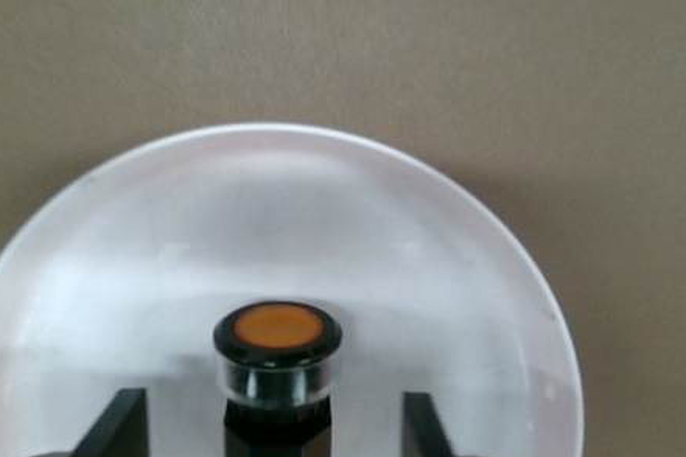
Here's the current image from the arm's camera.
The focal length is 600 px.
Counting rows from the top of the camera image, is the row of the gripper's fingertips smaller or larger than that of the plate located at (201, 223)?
larger
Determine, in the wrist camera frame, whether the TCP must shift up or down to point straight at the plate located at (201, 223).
up
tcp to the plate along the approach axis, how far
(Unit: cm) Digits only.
2.2
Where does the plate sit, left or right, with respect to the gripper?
left
